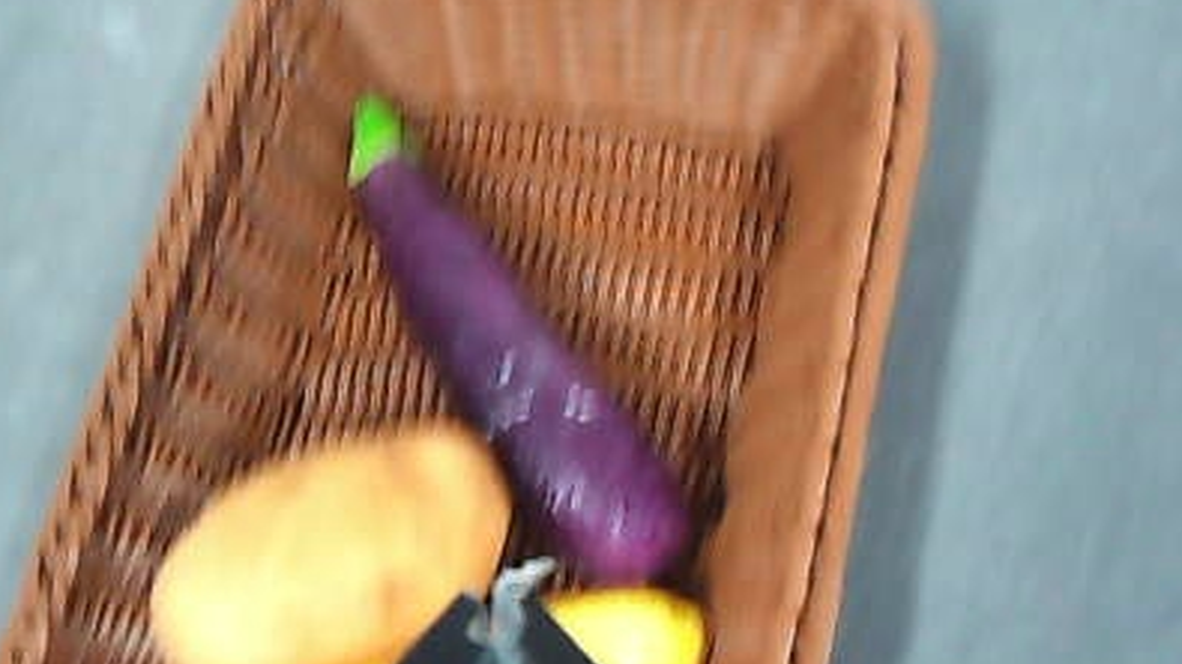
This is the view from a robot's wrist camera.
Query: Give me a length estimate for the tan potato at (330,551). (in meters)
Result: 0.089 meters
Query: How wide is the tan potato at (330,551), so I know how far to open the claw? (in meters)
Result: 0.051 meters
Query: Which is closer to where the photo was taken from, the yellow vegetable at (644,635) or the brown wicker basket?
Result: the yellow vegetable
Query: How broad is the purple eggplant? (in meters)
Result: 0.029 meters
